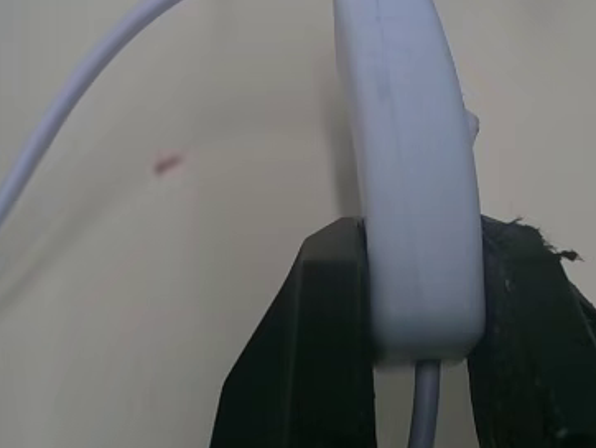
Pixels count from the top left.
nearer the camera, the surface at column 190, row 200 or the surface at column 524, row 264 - the surface at column 524, row 264
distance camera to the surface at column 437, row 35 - 8.4 cm
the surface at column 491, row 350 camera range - 7.4 cm
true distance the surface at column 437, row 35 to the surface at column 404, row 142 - 1.7 cm
